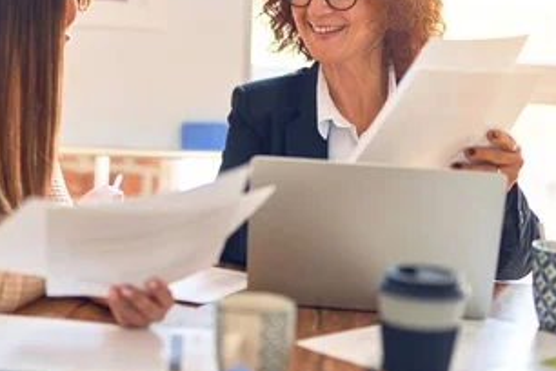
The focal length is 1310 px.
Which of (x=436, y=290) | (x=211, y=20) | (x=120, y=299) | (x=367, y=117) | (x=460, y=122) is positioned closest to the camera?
(x=436, y=290)

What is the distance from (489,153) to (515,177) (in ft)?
0.23

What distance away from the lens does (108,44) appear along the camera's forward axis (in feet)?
10.1

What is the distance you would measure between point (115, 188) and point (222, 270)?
0.19m

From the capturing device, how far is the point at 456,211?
5.20 ft

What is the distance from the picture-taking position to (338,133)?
2.23m

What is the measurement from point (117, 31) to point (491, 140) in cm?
142

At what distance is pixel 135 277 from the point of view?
4.91 feet

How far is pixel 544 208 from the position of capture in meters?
3.69

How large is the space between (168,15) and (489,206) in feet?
5.31

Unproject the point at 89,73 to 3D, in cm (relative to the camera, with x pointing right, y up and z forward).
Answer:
(-45, 27, 308)

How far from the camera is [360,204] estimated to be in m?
1.59

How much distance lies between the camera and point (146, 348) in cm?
144

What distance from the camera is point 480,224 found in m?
1.60

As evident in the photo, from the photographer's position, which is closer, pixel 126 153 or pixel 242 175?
pixel 242 175

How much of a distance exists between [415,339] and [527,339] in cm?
38

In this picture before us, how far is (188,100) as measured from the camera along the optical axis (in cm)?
309

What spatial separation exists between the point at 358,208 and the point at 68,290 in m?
0.36

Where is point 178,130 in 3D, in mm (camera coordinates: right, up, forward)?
(-235, 132, 3103)

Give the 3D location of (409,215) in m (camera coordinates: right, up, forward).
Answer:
(0.16, -0.04, 1.59)

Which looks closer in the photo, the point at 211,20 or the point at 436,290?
the point at 436,290

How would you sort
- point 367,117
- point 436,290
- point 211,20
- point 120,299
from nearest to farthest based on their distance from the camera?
point 436,290
point 120,299
point 367,117
point 211,20

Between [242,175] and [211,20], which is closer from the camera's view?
[242,175]
